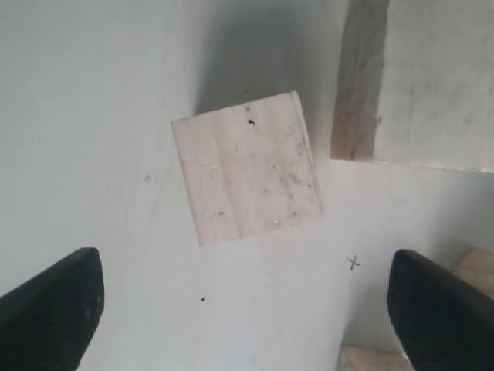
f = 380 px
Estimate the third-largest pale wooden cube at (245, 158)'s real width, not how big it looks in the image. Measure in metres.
0.058 m
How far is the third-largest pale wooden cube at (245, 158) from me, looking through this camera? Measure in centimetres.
17.1 cm
